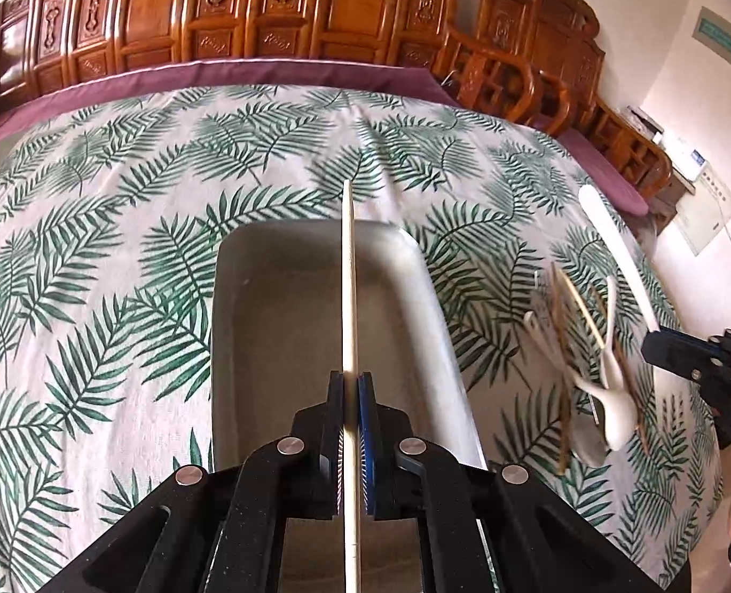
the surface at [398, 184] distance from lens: 0.332 m
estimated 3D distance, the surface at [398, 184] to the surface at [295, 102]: 0.222 m
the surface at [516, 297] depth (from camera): 0.279 m
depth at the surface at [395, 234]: 0.209 m
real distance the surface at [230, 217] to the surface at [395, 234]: 0.146 m
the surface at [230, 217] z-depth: 0.258 m
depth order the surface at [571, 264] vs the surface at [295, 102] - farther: the surface at [295, 102]
